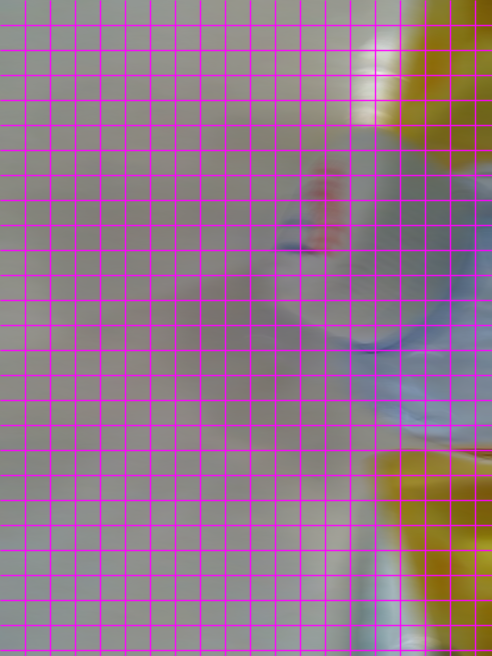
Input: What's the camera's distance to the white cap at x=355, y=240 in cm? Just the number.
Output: 5.9
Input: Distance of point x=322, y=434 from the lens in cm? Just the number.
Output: 10.3
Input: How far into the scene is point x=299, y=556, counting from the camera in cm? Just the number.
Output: 10.6
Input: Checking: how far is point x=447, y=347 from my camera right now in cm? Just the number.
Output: 6.2
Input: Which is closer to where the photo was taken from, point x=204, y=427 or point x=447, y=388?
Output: point x=447, y=388
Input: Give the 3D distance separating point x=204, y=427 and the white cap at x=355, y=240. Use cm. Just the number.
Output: 5.5
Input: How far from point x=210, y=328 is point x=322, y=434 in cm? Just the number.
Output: 4.1
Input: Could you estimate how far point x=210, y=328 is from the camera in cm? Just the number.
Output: 8.9
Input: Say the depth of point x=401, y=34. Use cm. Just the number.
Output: 9.6
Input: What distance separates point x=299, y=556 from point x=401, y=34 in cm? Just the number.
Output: 13.3
